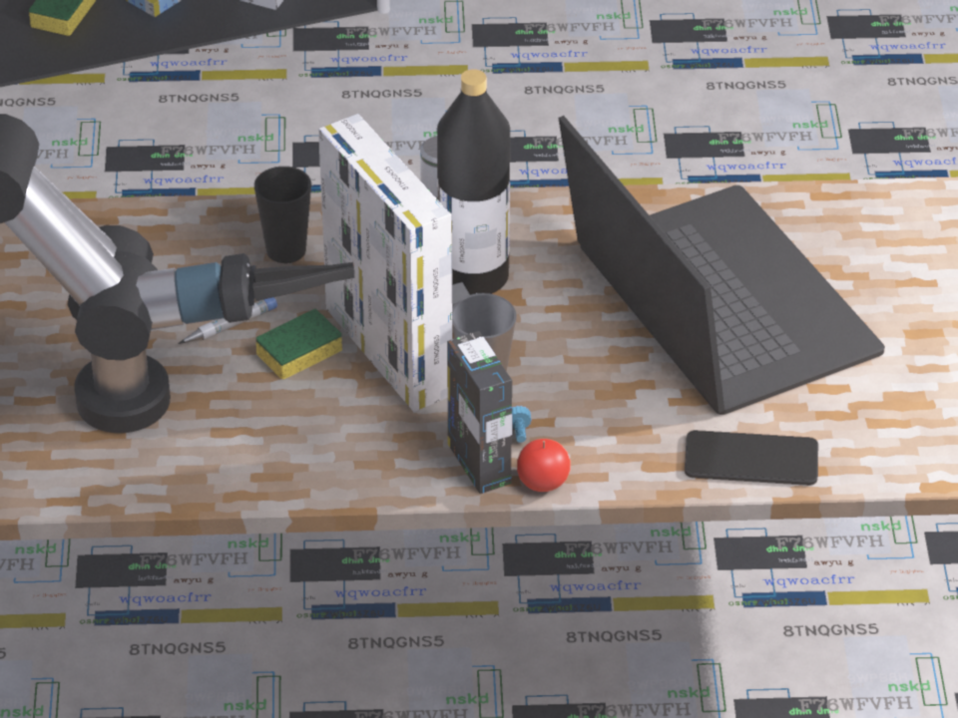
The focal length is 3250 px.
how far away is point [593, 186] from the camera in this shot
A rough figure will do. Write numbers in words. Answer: three hundred ninety centimetres
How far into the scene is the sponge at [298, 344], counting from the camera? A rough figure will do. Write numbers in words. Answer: three hundred ninety centimetres
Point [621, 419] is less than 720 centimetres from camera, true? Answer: yes
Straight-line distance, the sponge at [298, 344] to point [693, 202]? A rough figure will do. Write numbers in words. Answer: fifty-six centimetres
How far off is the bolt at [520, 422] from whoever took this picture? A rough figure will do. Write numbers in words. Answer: three hundred eighty-two centimetres
